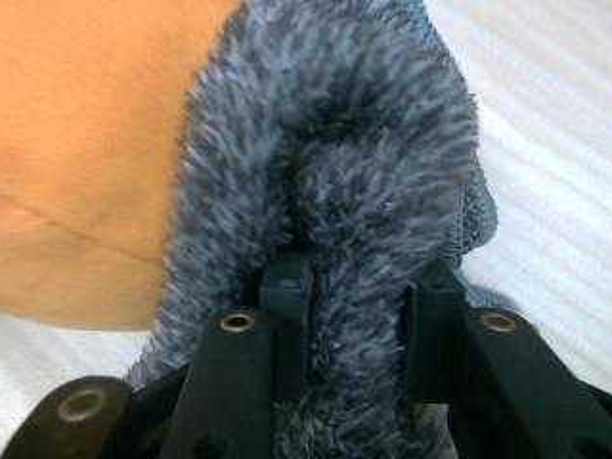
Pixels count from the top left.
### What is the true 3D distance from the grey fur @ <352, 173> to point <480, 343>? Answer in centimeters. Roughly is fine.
Just about 4 cm.

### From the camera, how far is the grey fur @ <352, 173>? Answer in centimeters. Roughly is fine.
That's 8 cm.

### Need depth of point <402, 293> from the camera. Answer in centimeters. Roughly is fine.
About 8 cm.

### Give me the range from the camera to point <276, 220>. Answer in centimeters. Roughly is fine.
Maybe 9 cm.

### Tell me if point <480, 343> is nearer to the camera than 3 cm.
No.

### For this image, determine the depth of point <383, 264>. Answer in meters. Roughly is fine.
The camera is 0.08 m from point <383, 264>.

